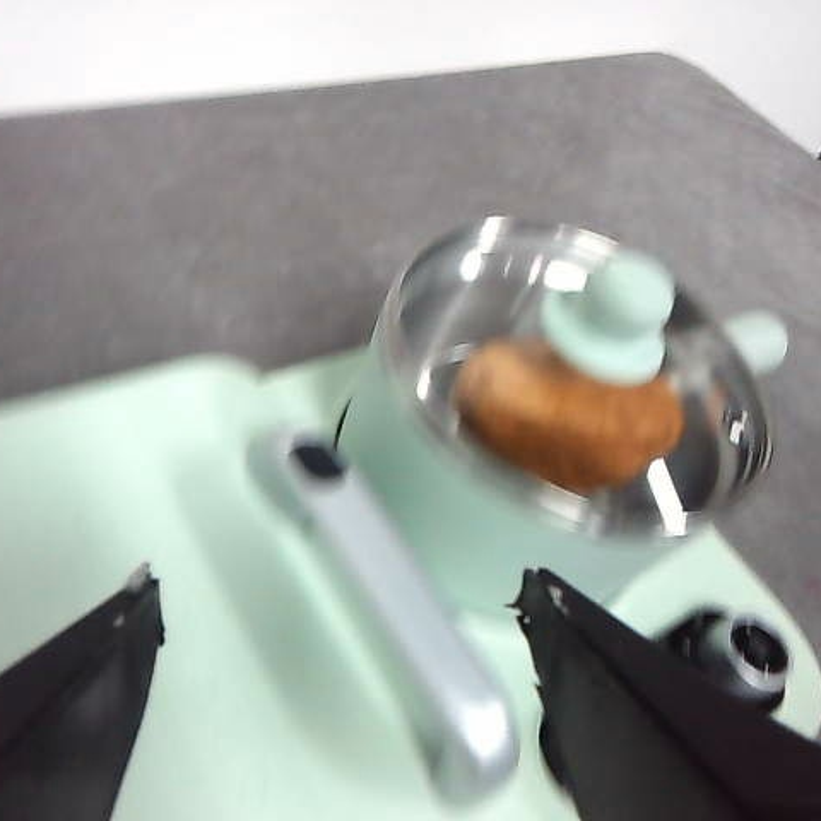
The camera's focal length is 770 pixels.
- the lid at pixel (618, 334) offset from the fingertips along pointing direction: 16.6 centimeters
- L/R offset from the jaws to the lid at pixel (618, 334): right: 9.7 centimeters
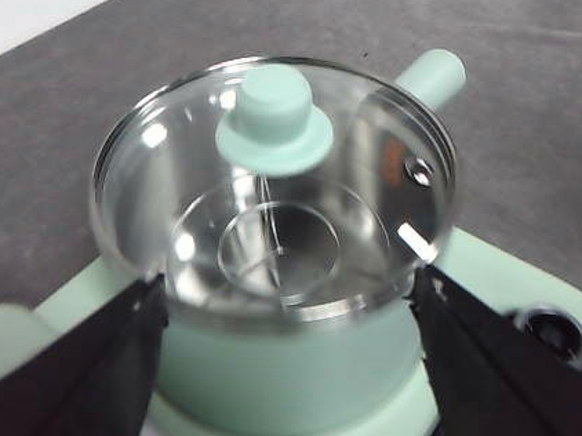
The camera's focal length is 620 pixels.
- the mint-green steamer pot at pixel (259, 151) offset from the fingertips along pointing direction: 12.7 centimeters
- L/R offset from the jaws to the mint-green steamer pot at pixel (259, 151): left: 1.3 centimeters
